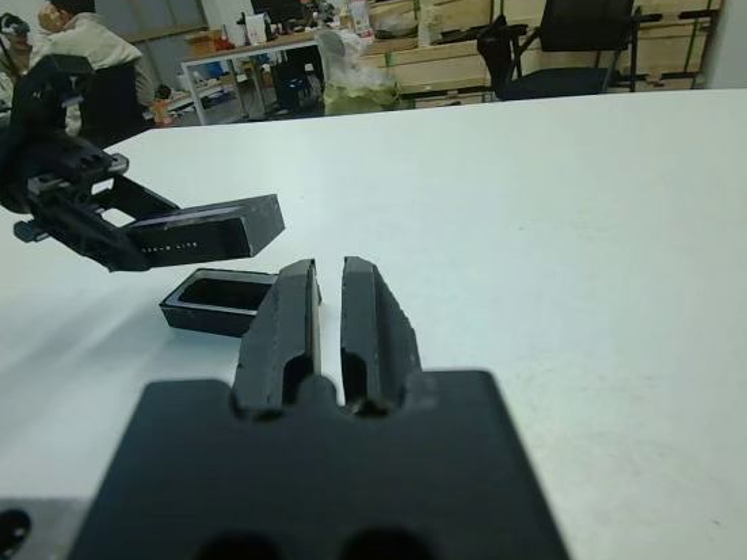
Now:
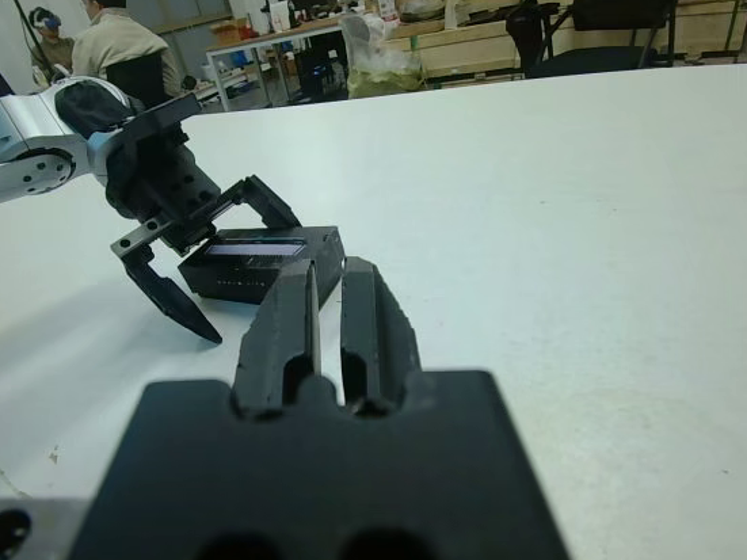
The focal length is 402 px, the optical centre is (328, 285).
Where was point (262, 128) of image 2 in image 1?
[239, 141]
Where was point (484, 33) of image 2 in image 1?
[456, 51]
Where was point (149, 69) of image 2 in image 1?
[122, 78]
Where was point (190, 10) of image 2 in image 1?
[164, 19]
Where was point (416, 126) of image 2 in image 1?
[395, 143]
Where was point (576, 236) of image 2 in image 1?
[559, 258]
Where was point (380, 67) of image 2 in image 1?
[355, 82]
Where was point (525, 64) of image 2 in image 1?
[495, 83]
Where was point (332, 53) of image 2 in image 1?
[308, 67]
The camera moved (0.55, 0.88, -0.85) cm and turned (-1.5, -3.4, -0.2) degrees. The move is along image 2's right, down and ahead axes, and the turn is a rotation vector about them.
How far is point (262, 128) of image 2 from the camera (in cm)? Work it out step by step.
Match in image 1: (239, 141)
Lens distortion: small
With the camera's turn undone = (239, 141) rotated by (1.5, 3.4, 0.2) degrees = (264, 130)
Parallax in x = 264 - 262 = 2 px, too small to triangulate
Estimated depth: about 73.1 cm
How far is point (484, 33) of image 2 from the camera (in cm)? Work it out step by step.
Match in image 1: (456, 51)
Lens distortion: small
With the camera's turn undone = (456, 51) rotated by (1.5, 3.4, 0.2) degrees = (486, 32)
Parallax in x = 486 - 484 = 2 px, too small to triangulate
Estimated depth: about 232.0 cm
